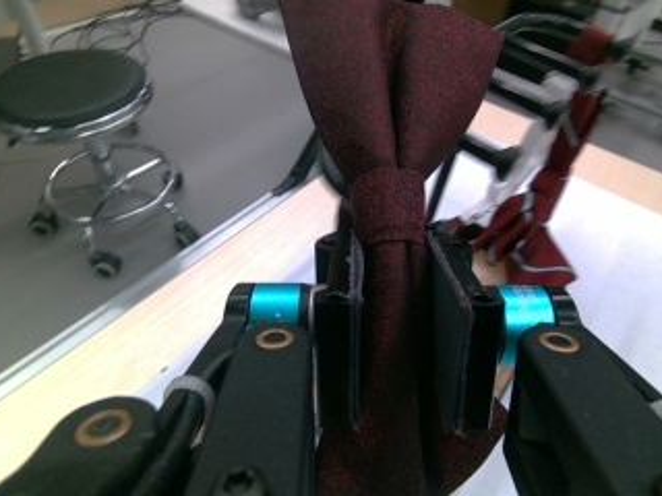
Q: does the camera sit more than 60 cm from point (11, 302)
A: yep
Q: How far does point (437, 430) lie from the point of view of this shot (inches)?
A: 3.3
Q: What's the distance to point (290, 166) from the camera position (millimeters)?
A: 1476
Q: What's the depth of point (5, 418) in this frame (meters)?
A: 0.283
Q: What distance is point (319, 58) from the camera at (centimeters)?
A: 9.6
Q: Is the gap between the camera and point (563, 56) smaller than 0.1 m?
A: nope
